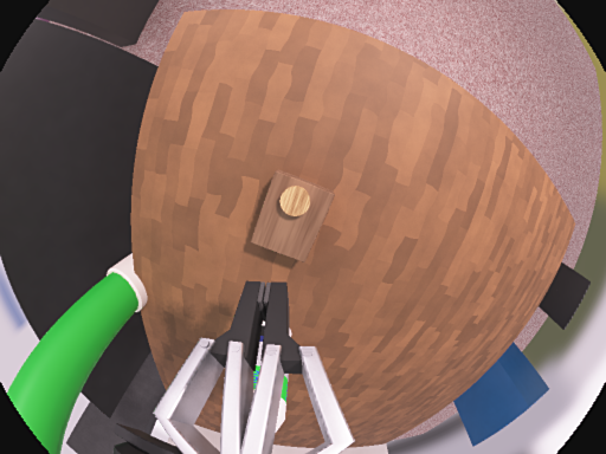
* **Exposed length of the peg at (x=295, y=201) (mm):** 8
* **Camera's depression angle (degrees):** 71
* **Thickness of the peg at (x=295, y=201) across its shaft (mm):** 27
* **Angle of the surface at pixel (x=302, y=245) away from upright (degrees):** 90
